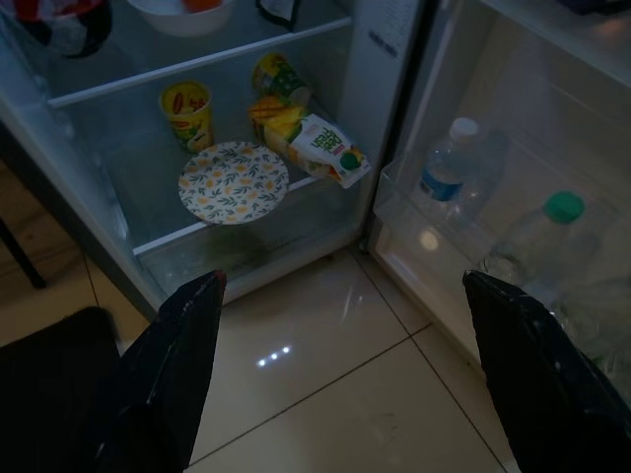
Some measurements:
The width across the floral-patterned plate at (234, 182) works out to 149 mm.
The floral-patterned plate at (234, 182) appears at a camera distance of 544 mm.
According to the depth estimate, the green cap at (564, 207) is 377 mm from the camera.
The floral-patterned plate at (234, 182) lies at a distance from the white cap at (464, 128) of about 303 mm.
